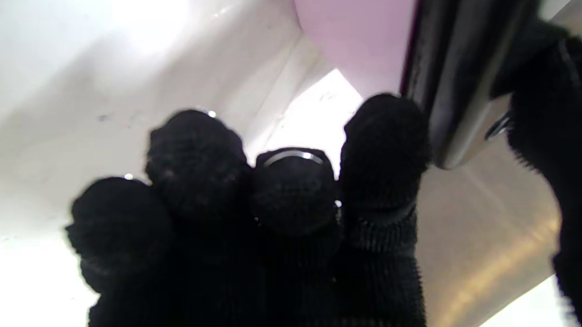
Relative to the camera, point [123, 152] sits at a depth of 13 centimeters.
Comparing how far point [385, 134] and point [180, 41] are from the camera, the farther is point [180, 41].
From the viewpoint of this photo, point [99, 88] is 10 centimeters away.
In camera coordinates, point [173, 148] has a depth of 8 centimeters.
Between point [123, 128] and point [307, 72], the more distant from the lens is point [307, 72].
